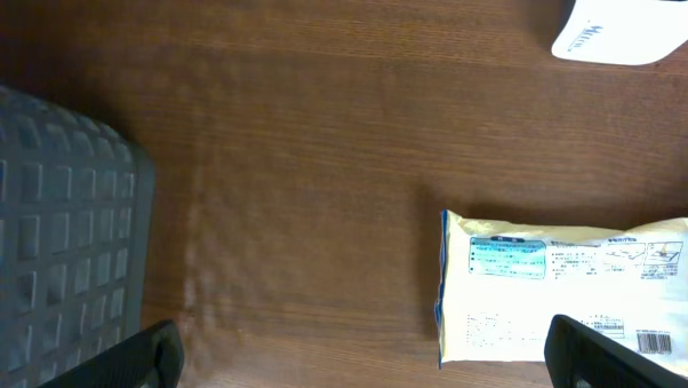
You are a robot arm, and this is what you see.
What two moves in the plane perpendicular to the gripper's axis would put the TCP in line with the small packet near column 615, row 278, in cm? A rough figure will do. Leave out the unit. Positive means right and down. 20, 11
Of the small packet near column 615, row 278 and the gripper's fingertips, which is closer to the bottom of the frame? the gripper's fingertips
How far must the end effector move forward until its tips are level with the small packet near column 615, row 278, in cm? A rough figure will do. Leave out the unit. 17
